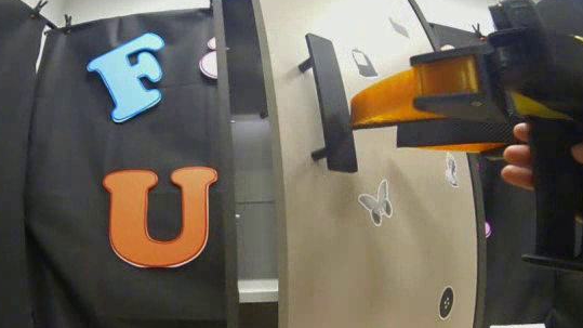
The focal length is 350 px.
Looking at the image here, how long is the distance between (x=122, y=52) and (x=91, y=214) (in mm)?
612

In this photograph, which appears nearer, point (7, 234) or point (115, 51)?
point (7, 234)

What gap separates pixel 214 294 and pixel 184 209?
0.838ft

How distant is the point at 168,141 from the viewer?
90.9 centimetres

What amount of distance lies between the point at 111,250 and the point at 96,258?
0.05 metres

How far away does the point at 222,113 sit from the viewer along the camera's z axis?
448 millimetres

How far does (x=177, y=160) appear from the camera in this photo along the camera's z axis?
2.907ft

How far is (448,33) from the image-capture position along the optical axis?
3.965 ft

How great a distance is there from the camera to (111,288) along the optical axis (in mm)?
733

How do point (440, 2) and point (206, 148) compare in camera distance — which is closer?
point (206, 148)

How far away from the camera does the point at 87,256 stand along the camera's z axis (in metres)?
0.75

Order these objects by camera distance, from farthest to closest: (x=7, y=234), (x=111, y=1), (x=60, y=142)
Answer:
(x=111, y=1), (x=60, y=142), (x=7, y=234)

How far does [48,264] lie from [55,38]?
2.881 ft

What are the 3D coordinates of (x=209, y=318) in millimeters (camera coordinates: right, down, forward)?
(-186, 422, 739)

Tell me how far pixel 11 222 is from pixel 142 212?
36.1cm

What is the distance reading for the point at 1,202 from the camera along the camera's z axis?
640 millimetres

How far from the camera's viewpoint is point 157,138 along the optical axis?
90.8 centimetres

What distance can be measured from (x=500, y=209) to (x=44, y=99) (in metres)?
1.49

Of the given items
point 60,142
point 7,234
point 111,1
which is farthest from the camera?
point 111,1

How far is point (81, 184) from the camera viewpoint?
2.662 ft

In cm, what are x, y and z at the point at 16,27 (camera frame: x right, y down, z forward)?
(-78.4, -53.9, 74.8)

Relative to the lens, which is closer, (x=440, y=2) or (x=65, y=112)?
(x=65, y=112)

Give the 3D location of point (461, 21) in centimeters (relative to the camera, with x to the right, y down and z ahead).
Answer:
(90.1, -84.3, 147.8)
